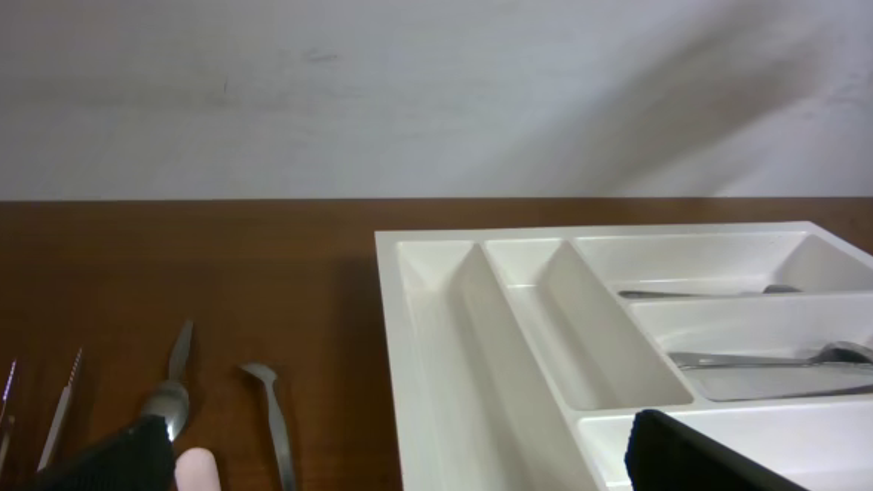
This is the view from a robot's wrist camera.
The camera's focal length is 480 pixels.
The approach depth from the fingertips to the spoon seen at (169, 398) is about 16.9 centimeters.
Aligning the TCP with the spoon seen at (169, 398) requires a shift to the left.
